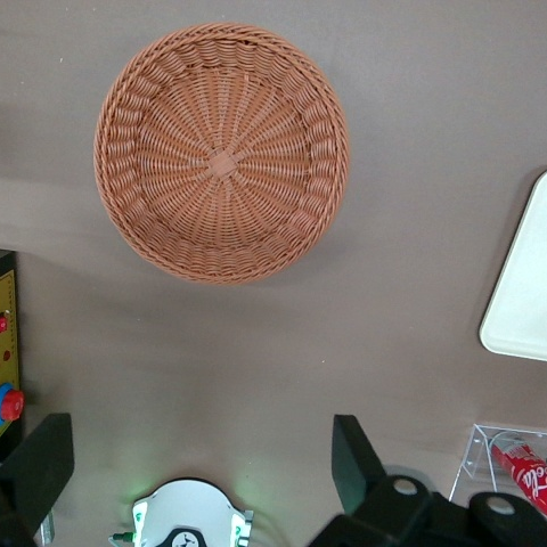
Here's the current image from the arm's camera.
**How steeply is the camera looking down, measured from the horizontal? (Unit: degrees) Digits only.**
72

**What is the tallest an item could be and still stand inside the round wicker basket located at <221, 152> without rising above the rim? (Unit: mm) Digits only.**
46

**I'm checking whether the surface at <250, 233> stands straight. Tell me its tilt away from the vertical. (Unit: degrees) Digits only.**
90

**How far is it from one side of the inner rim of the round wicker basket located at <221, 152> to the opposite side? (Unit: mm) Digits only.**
275

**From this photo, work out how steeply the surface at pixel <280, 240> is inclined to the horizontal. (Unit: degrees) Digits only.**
53

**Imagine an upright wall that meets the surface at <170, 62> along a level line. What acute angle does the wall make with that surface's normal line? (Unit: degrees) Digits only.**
56

